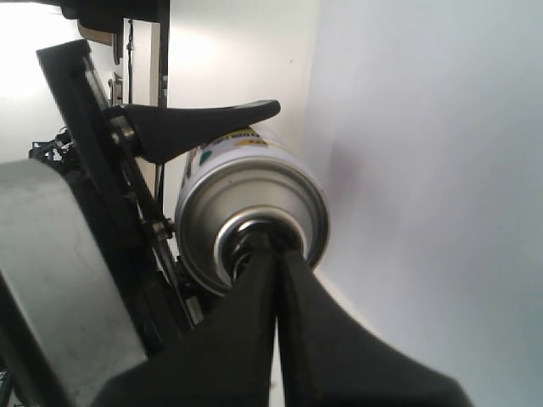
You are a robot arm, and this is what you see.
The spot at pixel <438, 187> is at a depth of 0.176m.
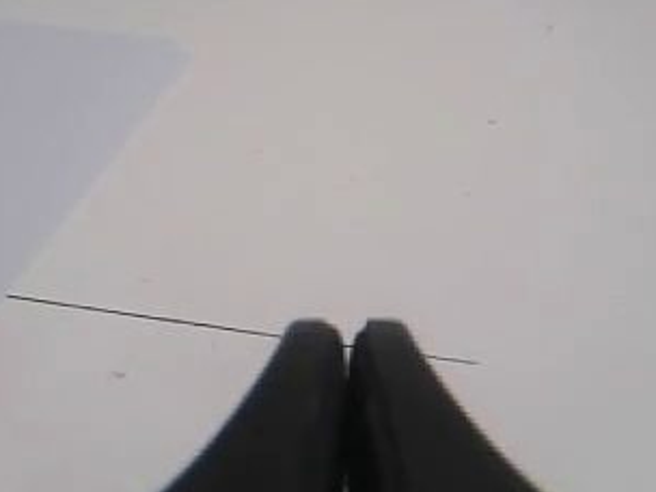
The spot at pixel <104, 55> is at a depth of 0.532m.
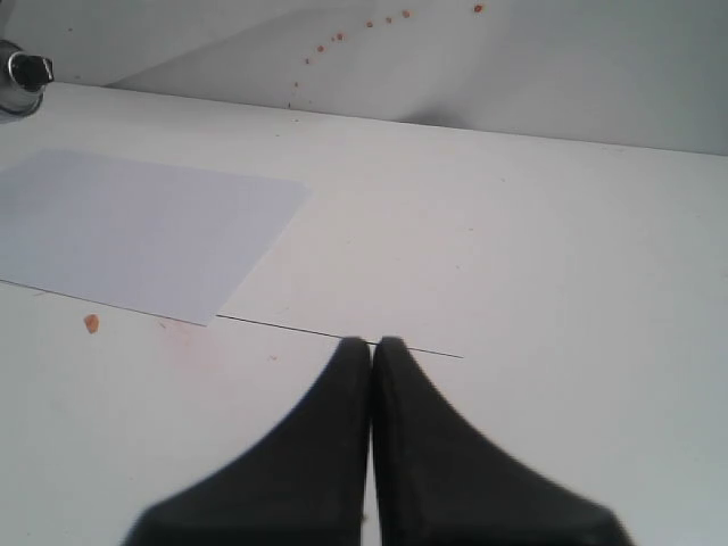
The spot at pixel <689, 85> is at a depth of 0.599m.
